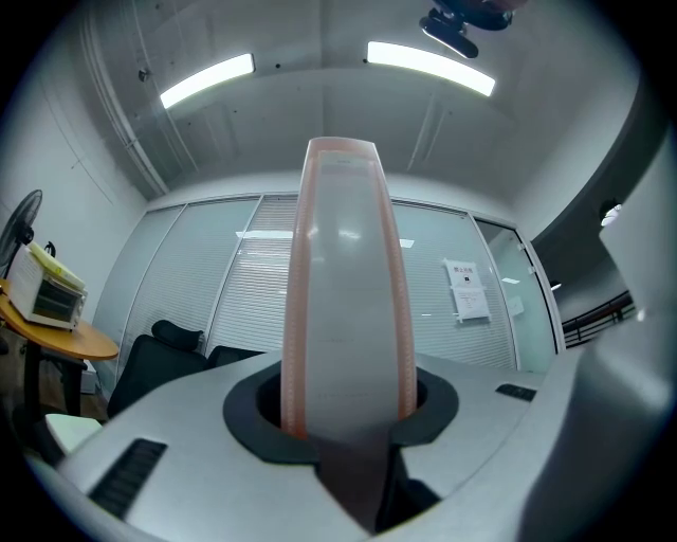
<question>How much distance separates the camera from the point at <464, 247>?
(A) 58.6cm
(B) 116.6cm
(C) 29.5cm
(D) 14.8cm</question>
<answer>B</answer>
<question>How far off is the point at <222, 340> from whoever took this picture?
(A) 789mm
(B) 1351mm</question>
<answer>A</answer>
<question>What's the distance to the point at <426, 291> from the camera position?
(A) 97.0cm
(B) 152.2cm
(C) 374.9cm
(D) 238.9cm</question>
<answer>A</answer>
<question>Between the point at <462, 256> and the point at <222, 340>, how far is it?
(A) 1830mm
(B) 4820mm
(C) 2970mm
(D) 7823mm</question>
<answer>A</answer>
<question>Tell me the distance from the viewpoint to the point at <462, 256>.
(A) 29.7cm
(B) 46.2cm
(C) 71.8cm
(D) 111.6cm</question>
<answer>D</answer>
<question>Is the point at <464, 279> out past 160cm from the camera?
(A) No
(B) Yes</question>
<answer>A</answer>
